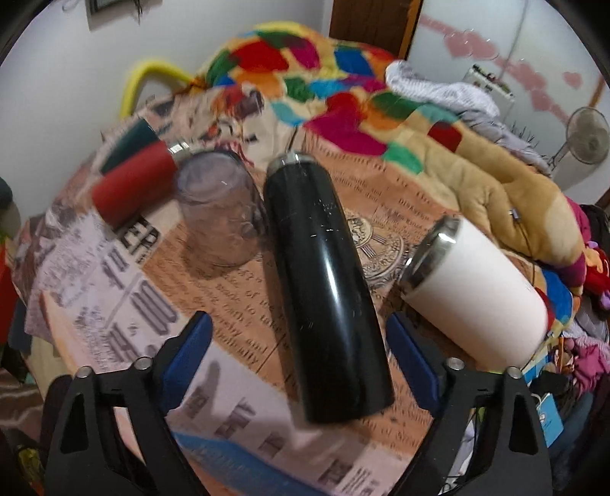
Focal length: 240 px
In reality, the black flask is 0.054 m wide.
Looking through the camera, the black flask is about 0.116 m away.
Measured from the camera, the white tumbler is 0.128 m away.
